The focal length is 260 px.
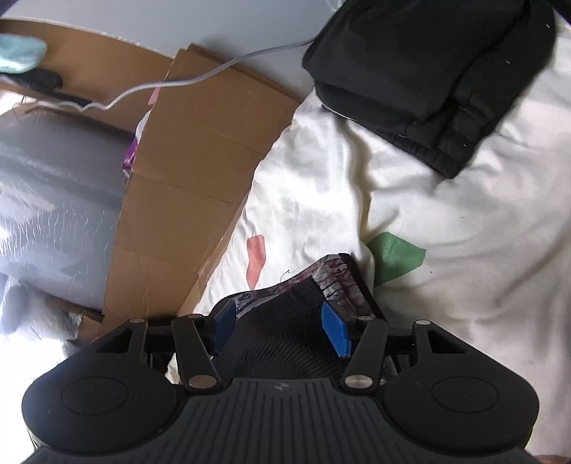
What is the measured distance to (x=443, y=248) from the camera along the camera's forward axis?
15.0 centimetres

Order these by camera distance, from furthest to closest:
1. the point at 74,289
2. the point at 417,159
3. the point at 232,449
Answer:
the point at 74,289, the point at 417,159, the point at 232,449

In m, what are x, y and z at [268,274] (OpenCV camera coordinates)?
(-0.018, 0.039, 0.326)

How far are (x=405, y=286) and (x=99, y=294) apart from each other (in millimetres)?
806

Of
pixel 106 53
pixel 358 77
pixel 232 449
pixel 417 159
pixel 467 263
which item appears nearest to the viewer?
pixel 232 449

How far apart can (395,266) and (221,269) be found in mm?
336

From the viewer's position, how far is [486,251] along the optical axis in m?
0.123

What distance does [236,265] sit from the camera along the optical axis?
0.407 metres

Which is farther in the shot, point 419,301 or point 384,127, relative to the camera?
point 384,127

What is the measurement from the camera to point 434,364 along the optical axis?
6.0 cm

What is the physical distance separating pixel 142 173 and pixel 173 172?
0.195 feet

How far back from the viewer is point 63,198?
46.4 cm

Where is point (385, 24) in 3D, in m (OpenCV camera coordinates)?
(0.102, -0.216, 0.181)

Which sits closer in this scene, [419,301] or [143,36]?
[419,301]

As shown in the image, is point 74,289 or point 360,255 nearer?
point 360,255

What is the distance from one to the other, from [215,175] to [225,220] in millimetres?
107

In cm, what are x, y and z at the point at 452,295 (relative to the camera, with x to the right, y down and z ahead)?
(10.4, 3.2, 13.6)

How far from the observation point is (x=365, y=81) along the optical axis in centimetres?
20.5

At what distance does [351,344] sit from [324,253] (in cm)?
15.9

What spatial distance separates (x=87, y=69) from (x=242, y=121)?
552 millimetres

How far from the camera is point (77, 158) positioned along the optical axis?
49.8 cm

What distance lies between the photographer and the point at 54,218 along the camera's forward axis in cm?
47.7

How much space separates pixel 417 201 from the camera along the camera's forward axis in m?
0.172
